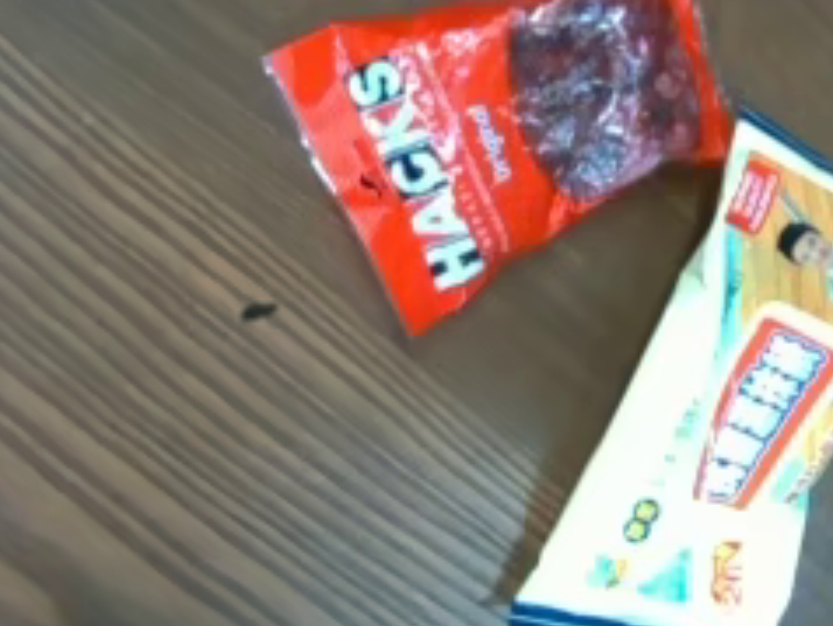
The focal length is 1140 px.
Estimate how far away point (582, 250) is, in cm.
46.9
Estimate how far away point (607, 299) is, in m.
0.476
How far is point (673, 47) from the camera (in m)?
0.433
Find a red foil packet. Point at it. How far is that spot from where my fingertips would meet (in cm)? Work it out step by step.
Where the fingertips would meet: pixel (516, 586), depth ≈ 9.5 cm
Red foil packet: pixel (481, 110), depth ≈ 40.8 cm
Forward = object depth − fingertip depth = 40.8 − 9.5 = 31.3 cm
Right of the fingertips ≈ -1.6 cm
Down from the fingertips ≈ -6.0 cm
Distance = √(forward² + right² + down²) = √(31.3² + (-1.6)² + (-6.0)²) = 31.9 cm
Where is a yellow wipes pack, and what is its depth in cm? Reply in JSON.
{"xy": [810, 281], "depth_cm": 48.5}
